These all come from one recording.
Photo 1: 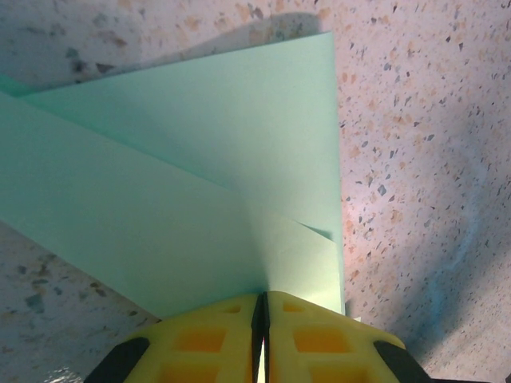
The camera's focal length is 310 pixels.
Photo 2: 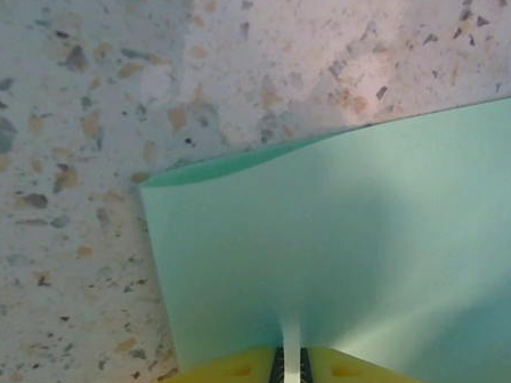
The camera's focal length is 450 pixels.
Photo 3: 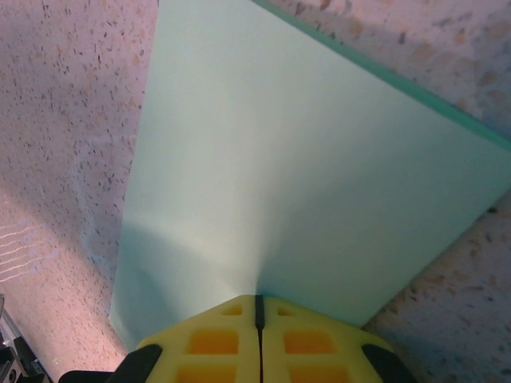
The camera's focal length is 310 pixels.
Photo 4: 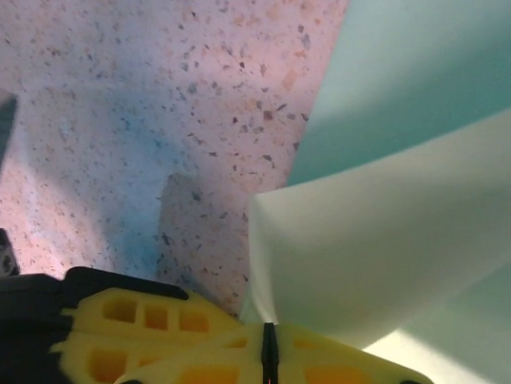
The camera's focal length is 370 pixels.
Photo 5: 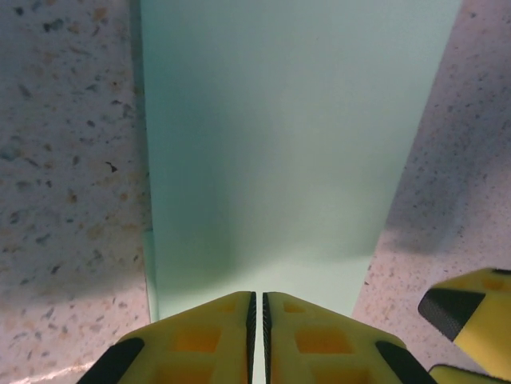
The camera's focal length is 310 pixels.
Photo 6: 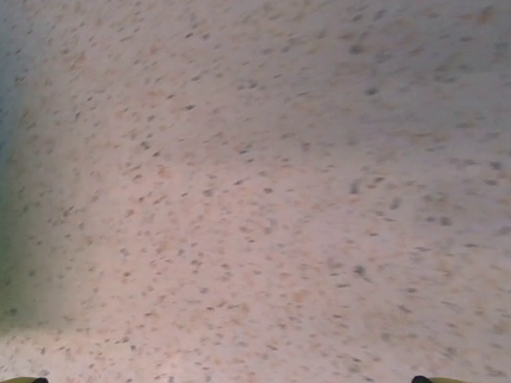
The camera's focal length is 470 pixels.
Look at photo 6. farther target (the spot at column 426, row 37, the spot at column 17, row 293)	The spot at column 17, row 293.
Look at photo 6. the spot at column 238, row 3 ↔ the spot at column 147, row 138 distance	2.8 in.
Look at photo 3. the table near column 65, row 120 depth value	6.1 in.
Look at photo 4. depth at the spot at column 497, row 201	2.8 in.
